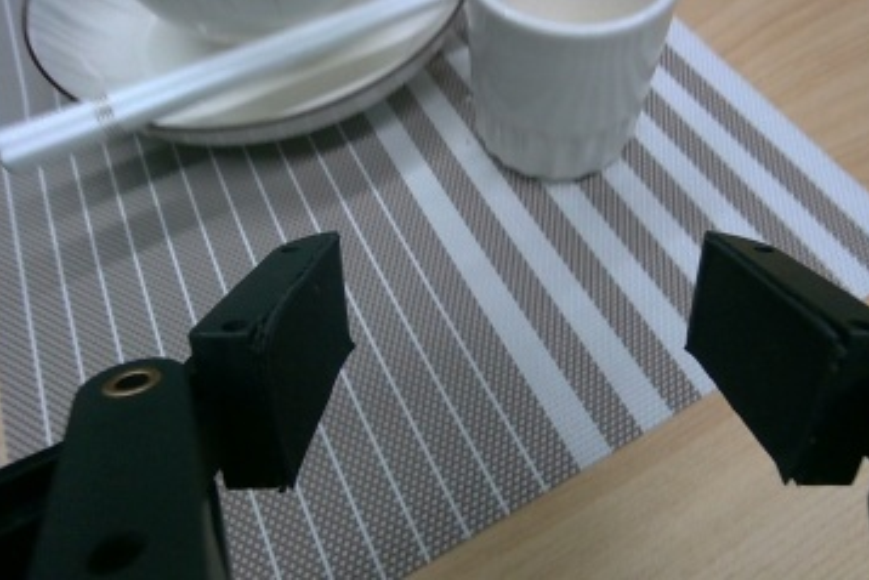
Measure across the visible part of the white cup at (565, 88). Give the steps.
Real size ≈ 5.9 cm
Endpoints: (472, 88), (649, 88)
Size in pixels = 649 − 472 = 177 px
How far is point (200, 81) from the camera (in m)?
0.18
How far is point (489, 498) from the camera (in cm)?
15.3
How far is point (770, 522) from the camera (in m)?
0.15
